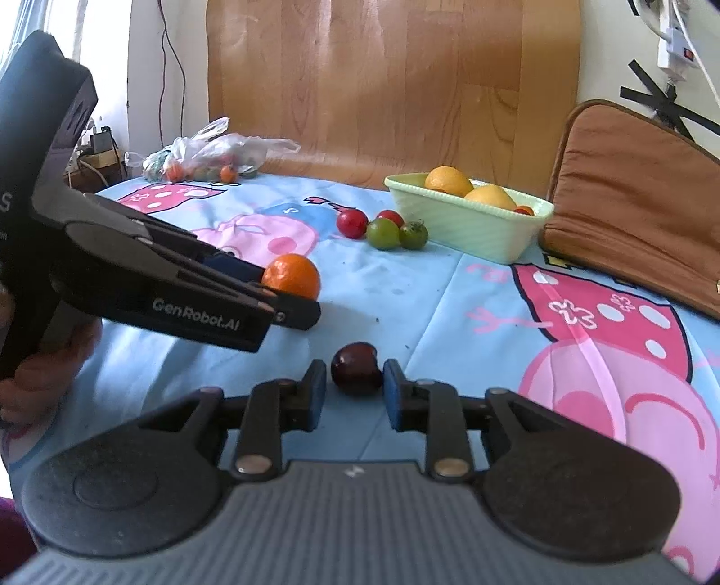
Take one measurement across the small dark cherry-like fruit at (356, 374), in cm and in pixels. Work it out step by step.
Physical size ≈ 2.5 cm
Edges: (349, 344), (362, 397)
Apparent size = √((362 − 349)² + (397 − 344)²) = 55 px
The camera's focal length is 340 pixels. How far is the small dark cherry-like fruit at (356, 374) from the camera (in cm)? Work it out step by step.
Depth = focal length × physical size / apparent size = 340 × 2.5 / 55 = 15.5 cm
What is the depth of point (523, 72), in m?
0.360
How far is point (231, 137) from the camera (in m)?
0.526
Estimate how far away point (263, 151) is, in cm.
56.4
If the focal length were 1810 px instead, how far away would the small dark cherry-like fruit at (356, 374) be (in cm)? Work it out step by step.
Depth = focal length × physical size / apparent size = 1810 × 2.5 / 55 = 82.3 cm
